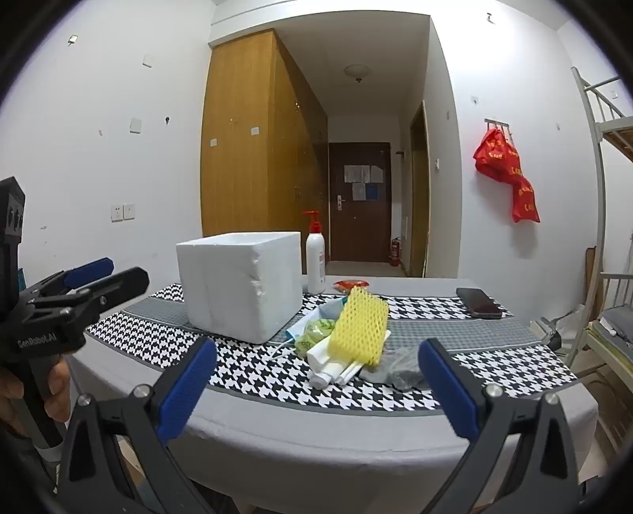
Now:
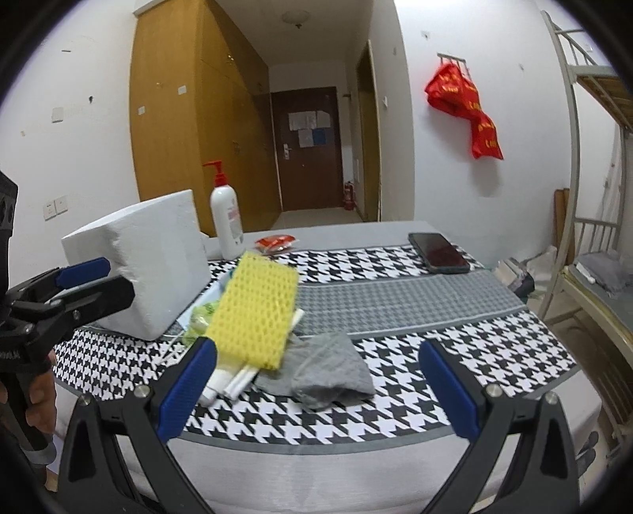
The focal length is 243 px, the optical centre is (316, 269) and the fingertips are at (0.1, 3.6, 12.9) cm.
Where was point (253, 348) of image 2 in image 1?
[363, 348]
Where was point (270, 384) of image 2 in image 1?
[370, 376]
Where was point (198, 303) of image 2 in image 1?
[304, 320]
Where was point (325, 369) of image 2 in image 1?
[408, 367]
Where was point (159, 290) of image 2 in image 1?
[274, 305]
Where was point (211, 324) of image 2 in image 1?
[336, 330]
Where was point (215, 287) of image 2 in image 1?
[315, 310]
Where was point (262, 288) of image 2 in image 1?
[368, 312]
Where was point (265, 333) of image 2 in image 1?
[370, 340]
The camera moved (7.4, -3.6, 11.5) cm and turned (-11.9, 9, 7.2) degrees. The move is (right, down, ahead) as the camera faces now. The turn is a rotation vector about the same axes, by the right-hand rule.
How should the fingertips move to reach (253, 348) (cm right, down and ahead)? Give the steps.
In image 1: (363, 348)
Lens distortion: too large to triangulate
Depth ≈ 19.8 cm
Right of the camera ≈ -5.5 cm
Down from the camera ≈ 6.8 cm
Offset = (right, down, depth) - fingertips = (-5.5, 6.8, 19.8) - (0.1, 3.6, 12.9) = (-5.6, 3.2, 6.9) cm
If I closed now, would that point be between the fingertips? no
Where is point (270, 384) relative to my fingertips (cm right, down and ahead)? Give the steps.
In image 1: (370, 376)
Lens distortion: small
Without the rotation = (370, 376) rotated by (11.9, -9, -7.2) degrees = (338, 314)
Disparity in y = 314 - 384 = -70 px
Pixels from centre = 314 - 269 = 45 px
Depth = (focal length × move down - pixels from centre × move ahead) / disparity = (243 × (-3.6) - 45 × 11.5) / (-70) = (-874.8 - 517.5) / (-70) = -1392.3 / (-70) = 19.9 cm
Right of the camera ≈ -4.2 cm
Down from the camera ≈ 10.4 cm
Offset = (right, down, depth) - fingertips = (-4.2, 10.4, 19.9) - (0.1, 3.6, 12.9) = (-4.3, 6.8, 7.0) cm
If I closed now, would that point be between the fingertips? no
